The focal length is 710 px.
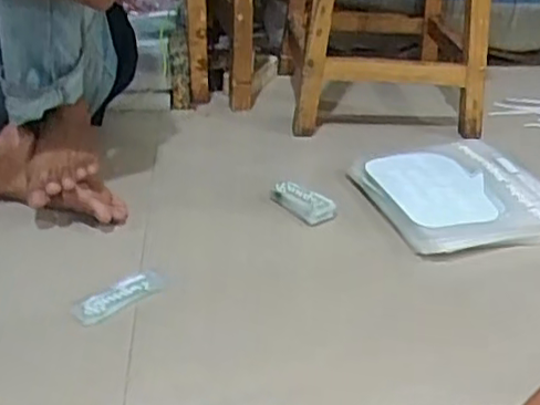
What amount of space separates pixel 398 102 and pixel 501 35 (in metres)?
0.382

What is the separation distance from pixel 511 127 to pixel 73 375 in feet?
2.954

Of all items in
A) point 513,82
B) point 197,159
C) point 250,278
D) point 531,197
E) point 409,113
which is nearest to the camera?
point 250,278

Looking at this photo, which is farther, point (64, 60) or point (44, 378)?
point (64, 60)

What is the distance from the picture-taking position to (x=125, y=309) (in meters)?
0.784

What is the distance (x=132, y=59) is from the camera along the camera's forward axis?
107.4 centimetres

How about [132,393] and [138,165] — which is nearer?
[132,393]

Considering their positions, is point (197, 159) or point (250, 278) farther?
point (197, 159)

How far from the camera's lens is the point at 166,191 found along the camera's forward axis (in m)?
1.037

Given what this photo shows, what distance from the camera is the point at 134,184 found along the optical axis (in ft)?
3.346

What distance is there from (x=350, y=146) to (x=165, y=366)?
535 mm

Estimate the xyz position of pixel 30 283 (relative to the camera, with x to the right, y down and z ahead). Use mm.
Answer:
(-271, 92, 821)

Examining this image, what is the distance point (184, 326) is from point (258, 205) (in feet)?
0.775

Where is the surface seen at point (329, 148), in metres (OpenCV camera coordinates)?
(0.094, -0.085, 1.130)

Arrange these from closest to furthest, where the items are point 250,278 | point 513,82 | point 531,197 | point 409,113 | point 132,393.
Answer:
point 132,393 → point 250,278 → point 531,197 → point 409,113 → point 513,82

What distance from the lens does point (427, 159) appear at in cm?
106.5

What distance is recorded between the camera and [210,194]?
3.415 feet

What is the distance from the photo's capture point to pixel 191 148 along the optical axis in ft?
3.798

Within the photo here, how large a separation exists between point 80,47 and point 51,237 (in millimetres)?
248

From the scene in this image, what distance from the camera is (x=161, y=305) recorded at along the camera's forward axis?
31.43 inches

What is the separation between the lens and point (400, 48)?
1.462m

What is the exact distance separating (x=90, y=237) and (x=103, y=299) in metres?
0.134

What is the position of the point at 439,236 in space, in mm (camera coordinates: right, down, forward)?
(216, 43, 896)
